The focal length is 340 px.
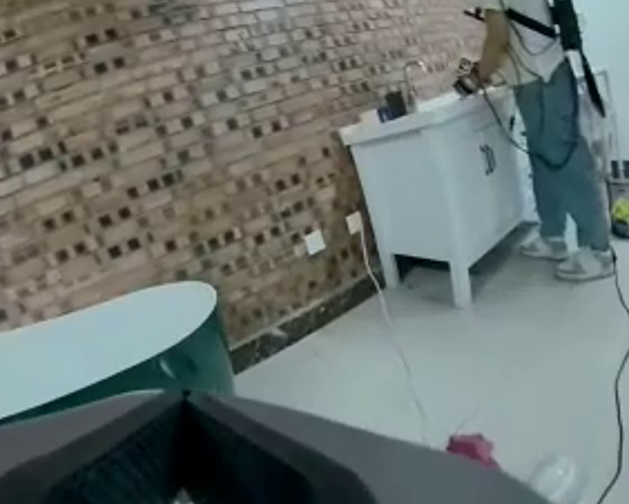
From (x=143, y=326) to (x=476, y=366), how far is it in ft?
3.648

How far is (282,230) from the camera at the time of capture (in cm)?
147.3

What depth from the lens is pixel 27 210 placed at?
86.0 cm

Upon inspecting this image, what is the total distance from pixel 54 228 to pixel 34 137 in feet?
1.120

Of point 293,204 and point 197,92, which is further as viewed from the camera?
point 293,204

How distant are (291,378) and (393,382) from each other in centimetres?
39.3

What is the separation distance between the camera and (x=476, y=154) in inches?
56.84

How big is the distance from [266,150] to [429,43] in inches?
54.69

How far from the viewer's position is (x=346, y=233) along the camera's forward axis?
1.690 meters

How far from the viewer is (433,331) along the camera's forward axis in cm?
142.1

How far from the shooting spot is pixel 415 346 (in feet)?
4.451

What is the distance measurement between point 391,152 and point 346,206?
13.10 inches

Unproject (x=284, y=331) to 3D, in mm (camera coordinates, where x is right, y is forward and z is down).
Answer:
(-125, 1527, 356)

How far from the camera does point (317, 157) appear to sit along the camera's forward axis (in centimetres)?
153.8

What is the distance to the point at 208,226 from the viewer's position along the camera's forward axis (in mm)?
1273

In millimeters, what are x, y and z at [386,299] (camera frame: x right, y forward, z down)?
(360, 1749, 235)

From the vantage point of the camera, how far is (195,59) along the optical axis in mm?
1148

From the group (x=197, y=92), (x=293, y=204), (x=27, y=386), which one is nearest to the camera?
(x=27, y=386)

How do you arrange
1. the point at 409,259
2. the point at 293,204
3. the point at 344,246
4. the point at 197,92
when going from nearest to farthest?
the point at 197,92 < the point at 293,204 < the point at 344,246 < the point at 409,259

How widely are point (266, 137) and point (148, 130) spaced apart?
1.635 ft

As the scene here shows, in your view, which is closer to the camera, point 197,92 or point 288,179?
point 197,92

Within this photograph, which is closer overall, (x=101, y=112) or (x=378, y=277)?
(x=101, y=112)

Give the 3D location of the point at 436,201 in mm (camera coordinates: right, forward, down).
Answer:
(498, 1423, -195)
